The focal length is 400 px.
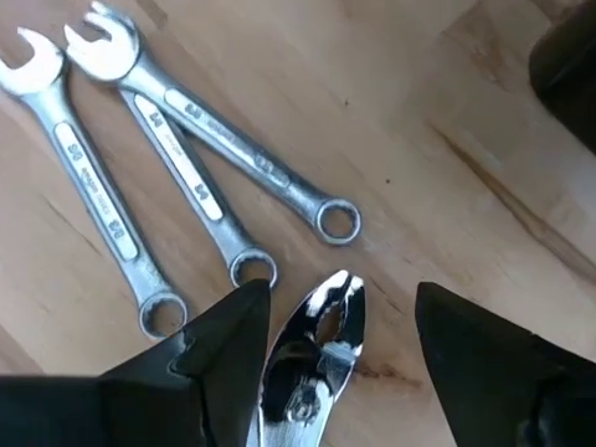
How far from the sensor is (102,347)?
117 millimetres

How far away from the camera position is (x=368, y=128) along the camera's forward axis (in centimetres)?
13.5

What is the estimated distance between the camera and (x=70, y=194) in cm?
12.5

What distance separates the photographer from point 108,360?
11.7cm

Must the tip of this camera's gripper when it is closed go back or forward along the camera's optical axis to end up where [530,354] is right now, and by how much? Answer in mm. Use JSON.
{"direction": "back", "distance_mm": 45}

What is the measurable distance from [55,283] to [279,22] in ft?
0.366

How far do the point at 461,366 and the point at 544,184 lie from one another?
88 millimetres

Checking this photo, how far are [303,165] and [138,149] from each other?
53 millimetres

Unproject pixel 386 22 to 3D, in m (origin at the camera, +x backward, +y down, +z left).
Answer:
(-0.143, -0.072, -0.032)

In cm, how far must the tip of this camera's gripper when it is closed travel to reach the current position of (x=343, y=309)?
1.3

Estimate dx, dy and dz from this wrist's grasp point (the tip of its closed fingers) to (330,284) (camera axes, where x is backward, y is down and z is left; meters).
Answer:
(-0.011, -0.001, 0.003)

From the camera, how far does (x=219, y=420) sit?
6.5 centimetres

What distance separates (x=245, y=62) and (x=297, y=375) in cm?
10.2

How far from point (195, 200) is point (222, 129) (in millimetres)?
24

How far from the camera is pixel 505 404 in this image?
0.213 feet

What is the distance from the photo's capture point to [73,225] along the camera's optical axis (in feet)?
0.404

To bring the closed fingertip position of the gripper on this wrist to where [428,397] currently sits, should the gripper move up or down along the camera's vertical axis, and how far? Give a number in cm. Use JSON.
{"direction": "down", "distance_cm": 3.4}

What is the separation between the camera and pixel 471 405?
0.250ft

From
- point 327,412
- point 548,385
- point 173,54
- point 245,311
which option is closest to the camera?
point 548,385

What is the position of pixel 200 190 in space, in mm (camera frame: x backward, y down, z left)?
(-127, -10, 31)

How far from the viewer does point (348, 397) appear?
0.388 ft

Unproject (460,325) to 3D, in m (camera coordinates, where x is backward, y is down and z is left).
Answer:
(-0.079, 0.021, -0.033)

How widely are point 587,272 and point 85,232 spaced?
0.163 metres

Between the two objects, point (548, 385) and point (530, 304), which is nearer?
point (548, 385)

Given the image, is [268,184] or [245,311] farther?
[268,184]

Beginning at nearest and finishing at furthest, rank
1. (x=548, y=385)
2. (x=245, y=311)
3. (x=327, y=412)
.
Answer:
(x=548, y=385)
(x=245, y=311)
(x=327, y=412)

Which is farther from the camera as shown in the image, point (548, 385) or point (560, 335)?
point (560, 335)
